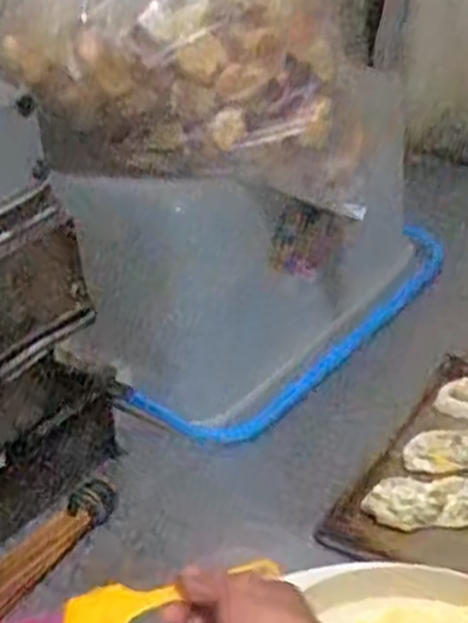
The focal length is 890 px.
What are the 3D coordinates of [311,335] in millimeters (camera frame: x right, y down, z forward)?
(88, 28, 1025)

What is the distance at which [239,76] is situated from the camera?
797mm

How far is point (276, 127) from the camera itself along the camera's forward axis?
32.78 inches

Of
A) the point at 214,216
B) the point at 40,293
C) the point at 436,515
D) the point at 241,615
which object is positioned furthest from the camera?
the point at 214,216

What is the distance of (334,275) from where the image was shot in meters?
1.017

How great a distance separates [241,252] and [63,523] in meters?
0.341

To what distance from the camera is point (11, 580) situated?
27.90 inches

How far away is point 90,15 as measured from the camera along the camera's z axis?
2.504ft

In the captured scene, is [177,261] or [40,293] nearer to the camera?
[40,293]

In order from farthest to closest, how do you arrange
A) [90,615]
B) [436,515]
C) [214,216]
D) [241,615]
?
[214,216]
[436,515]
[90,615]
[241,615]

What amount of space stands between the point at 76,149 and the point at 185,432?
0.299 meters

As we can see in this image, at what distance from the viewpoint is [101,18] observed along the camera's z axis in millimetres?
760

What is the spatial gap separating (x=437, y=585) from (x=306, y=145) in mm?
416

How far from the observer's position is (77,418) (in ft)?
2.644

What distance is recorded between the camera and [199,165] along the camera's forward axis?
2.759ft

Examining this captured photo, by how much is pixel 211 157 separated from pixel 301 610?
1.473 ft

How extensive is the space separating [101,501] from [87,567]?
66 mm

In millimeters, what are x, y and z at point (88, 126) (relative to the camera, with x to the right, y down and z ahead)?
(-133, -168, 820)

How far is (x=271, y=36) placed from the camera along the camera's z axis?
2.544 feet

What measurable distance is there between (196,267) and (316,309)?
0.155m

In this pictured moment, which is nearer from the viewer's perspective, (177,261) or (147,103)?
(147,103)

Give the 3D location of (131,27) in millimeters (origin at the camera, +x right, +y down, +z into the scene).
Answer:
(-86, -235, 755)

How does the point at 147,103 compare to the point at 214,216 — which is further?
the point at 214,216
